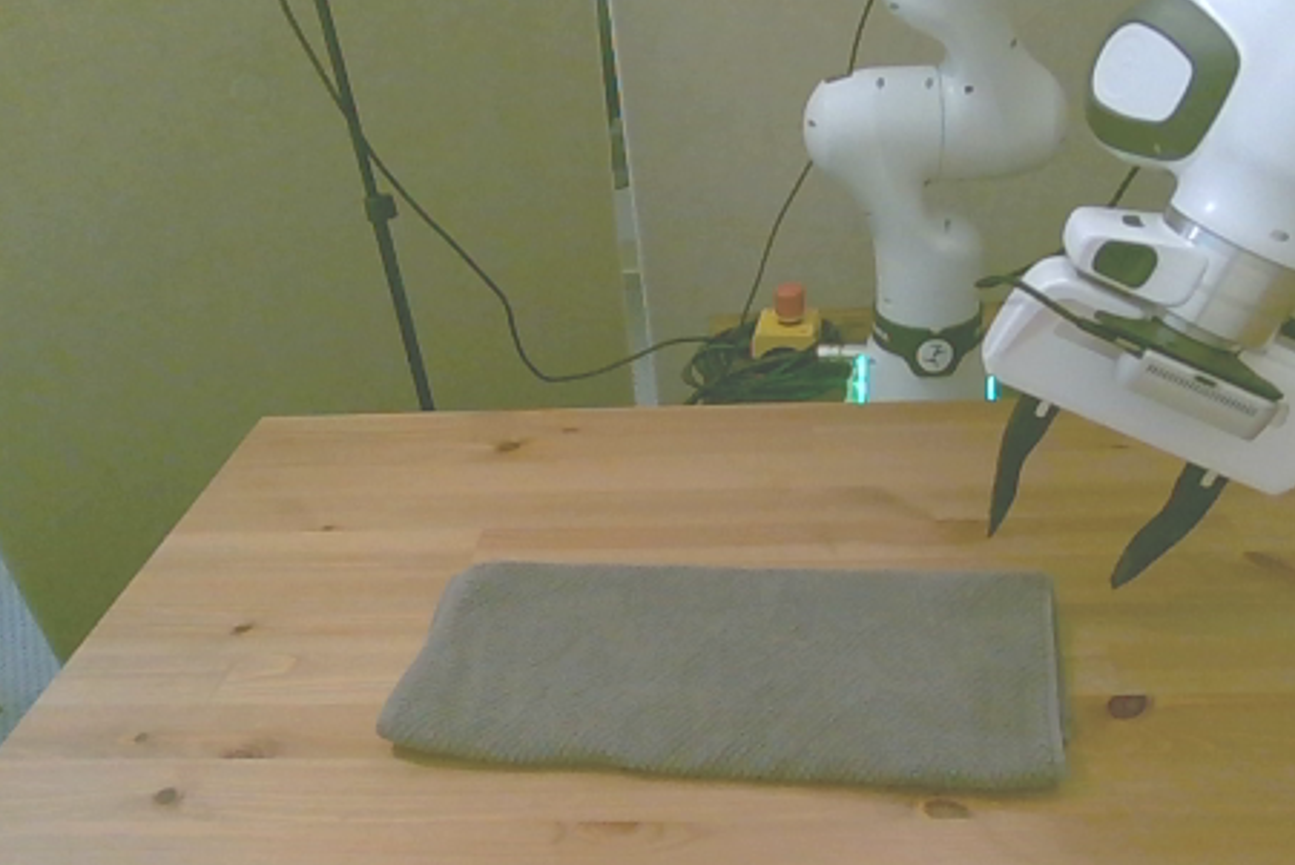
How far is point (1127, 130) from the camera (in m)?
0.619
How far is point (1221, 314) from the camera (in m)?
0.593
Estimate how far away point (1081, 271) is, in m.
0.609
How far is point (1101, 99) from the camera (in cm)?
63.3
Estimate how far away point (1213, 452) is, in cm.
65.2
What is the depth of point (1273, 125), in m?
0.558
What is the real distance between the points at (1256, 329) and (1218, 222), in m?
0.060
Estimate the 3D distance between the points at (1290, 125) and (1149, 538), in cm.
25.0
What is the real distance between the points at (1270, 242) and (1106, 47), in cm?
15.2
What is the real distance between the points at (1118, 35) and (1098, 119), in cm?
4.5
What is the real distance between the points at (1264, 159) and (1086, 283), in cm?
10.4
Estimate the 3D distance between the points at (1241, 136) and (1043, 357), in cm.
15.1
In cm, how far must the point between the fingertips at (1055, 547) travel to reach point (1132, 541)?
4.7
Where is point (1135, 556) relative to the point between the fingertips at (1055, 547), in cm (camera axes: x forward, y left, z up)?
-1.9, -4.4, -0.4
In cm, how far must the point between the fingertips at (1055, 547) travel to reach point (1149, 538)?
5.8
